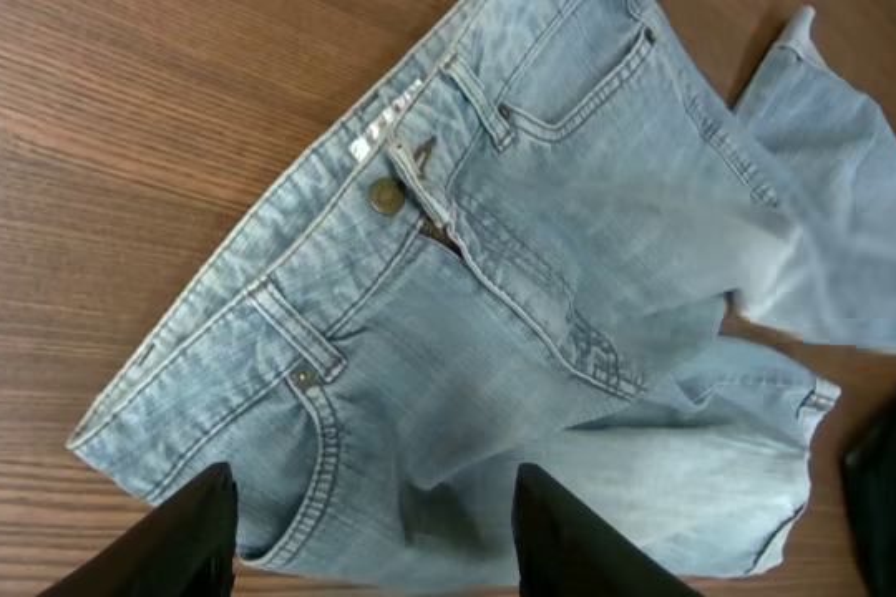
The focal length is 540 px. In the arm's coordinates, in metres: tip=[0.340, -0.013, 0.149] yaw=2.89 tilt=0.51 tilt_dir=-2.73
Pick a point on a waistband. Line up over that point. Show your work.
Waistband: at (299, 266)
Going straight down, the gripper lands at: (237, 327)
Gap right in the picture: about 0.027 m
Gap up in the picture: about 0.025 m
Picture right, in the arm's axes = (cos(yaw), sin(yaw)) = (cos(2.89), sin(2.89)) = (-0.969, 0.249)
Picture up, in the arm's axes = (-sin(yaw), cos(yaw)) = (-0.249, -0.969)
Move = gap right * picture right + gap up * picture up = 0.027 * (-0.969, 0.249) + 0.025 * (-0.249, -0.969) = (-0.032, -0.018) m
Goal = tip + move = (0.340, -0.013) + (-0.032, -0.018) = (0.308, -0.031) m
Distance to move = sqrt((-0.032)^2 + (-0.018)^2) = 0.037 m
Lined up to begin with (within 0.02 m)? 0.037 >= 0.02, so no
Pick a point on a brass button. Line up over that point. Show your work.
Brass button: at (387, 191)
Going straight down, the gripper lands at: (237, 327)
Gap right in the picture: about 0.068 m
Gap up in the picture: about 0.059 m
Picture right, in the arm's axes = (cos(yaw), sin(yaw)) = (cos(2.89), sin(2.89)) = (-0.969, 0.249)
Picture up, in the arm's axes = (-sin(yaw), cos(yaw)) = (-0.249, -0.969)
Move = gap right * picture right + gap up * picture up = 0.068 * (-0.969, 0.249) + 0.059 * (-0.249, -0.969) = (-0.081, -0.040) m
Goal = tip + move = (0.340, -0.013) + (-0.081, -0.040) = (0.259, -0.053) m
Distance to move = sqrt((-0.081)^2 + (-0.040)^2) = 0.090 m
Lined up to begin with (within 0.02 m)? 0.090 >= 0.02, so no
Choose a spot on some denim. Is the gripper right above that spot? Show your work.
Denim: at (375, 359)
Going straight down, the gripper lands at: (237, 327)
Gap right in the picture: about 0.061 m
Gap up in the picture: about -0.018 m
Picture right, in the arm's axes = (cos(yaw), sin(yaw)) = (cos(2.89), sin(2.89)) = (-0.969, 0.249)
Picture up, in the arm's axes = (-sin(yaw), cos(yaw)) = (-0.249, -0.969)
Move = gap right * picture right + gap up * picture up = 0.061 * (-0.969, 0.249) + (-0.018) * (-0.249, -0.969) = (-0.055, 0.033) m
Goal = tip + move = (0.340, -0.013) + (-0.055, 0.033) = (0.285, 0.020) m
Distance to move = sqrt((-0.055)^2 + 0.033^2) = 0.064 m
Lined up (within 0.02 m)? 0.064 >= 0.02, so no
